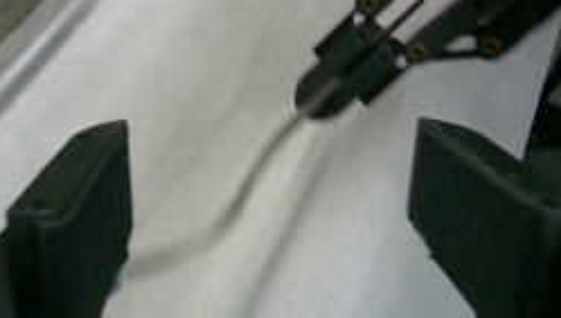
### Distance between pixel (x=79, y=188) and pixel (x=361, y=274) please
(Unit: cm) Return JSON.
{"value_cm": 16.4}

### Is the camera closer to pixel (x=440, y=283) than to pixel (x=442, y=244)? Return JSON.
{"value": false}

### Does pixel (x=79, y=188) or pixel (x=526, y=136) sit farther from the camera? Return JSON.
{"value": "pixel (x=526, y=136)"}

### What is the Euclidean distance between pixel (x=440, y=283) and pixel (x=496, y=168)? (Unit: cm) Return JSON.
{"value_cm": 15.2}

